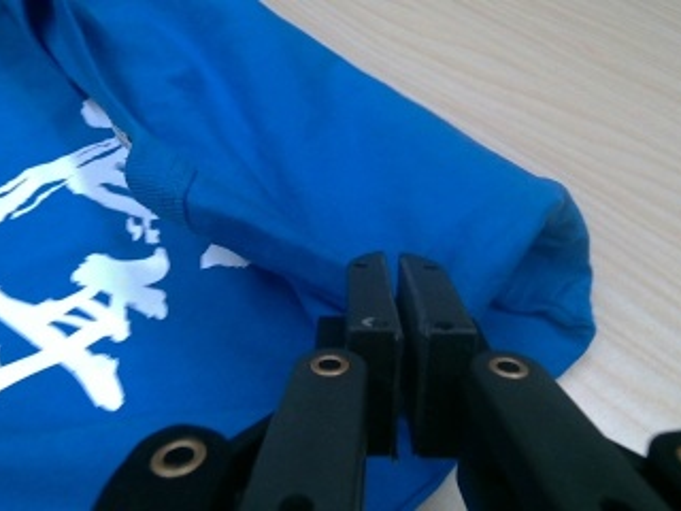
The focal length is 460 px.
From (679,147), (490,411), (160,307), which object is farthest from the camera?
(679,147)

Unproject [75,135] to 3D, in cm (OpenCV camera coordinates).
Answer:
(-11.2, -5.1, 19.5)

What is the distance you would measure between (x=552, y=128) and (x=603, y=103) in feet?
0.12

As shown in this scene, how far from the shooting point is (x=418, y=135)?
174 mm

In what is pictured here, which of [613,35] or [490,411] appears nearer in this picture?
[490,411]

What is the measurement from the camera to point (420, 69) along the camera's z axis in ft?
0.77

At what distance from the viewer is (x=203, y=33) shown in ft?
0.71

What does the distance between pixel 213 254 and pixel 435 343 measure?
0.11 m

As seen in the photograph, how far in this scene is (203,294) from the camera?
153 mm

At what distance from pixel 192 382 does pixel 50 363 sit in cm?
4.4

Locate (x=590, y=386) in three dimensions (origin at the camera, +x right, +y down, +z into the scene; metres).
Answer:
(0.077, 0.040, 0.141)

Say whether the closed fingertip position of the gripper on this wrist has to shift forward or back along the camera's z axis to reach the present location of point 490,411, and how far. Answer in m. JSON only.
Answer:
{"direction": "back", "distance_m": 0.052}

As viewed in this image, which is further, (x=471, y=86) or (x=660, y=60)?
(x=660, y=60)

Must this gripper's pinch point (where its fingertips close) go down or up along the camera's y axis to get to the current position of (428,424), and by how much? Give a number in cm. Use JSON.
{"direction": "down", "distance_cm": 2.0}

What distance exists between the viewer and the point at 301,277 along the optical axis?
0.407 feet

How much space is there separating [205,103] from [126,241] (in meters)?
0.07

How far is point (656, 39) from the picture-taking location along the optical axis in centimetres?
26.2

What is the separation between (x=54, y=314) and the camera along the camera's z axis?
148mm

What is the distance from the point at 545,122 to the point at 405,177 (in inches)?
3.75

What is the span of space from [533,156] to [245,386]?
155mm

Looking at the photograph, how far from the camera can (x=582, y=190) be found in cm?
18.9

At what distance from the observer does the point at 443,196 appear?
15.5 centimetres

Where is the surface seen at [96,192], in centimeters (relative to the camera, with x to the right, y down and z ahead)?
(-9.3, -2.4, 17.7)

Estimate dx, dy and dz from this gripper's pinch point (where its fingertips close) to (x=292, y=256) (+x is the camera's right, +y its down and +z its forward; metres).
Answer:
(-0.022, -0.006, 0.011)

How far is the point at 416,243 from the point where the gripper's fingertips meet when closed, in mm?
34

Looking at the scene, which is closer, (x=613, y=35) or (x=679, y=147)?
(x=679, y=147)

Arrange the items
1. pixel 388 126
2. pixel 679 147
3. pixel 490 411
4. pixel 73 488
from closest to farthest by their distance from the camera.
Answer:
pixel 490 411, pixel 73 488, pixel 388 126, pixel 679 147
